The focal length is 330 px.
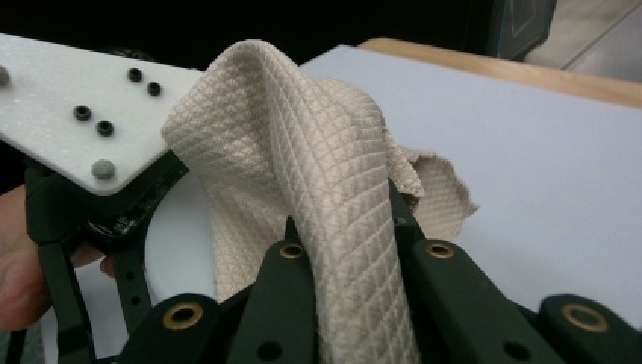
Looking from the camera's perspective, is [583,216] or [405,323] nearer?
[405,323]

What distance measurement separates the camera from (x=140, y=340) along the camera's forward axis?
5.3 cm

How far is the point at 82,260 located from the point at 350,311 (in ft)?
0.529

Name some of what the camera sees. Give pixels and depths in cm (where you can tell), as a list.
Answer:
- white rounded dish (177,243)
- beige waffle-weave cloth (303,152): 7.9 cm

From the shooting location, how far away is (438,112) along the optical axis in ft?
1.195

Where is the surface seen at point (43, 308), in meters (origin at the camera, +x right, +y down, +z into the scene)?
(-0.110, 0.050, 0.130)

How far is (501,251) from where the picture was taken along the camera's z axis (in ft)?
0.746

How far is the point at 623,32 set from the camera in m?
1.739

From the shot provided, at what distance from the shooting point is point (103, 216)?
0.447 ft

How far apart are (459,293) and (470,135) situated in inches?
11.83

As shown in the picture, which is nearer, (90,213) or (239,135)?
(239,135)

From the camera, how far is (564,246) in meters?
0.220

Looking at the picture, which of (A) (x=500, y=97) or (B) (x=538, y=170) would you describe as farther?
(A) (x=500, y=97)

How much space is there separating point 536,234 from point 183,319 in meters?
0.248

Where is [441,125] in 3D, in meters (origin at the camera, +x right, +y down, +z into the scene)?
(0.129, -0.061, 0.348)

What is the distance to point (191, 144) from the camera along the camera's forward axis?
108 millimetres

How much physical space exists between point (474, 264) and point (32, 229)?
0.157m

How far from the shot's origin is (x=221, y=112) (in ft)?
0.340
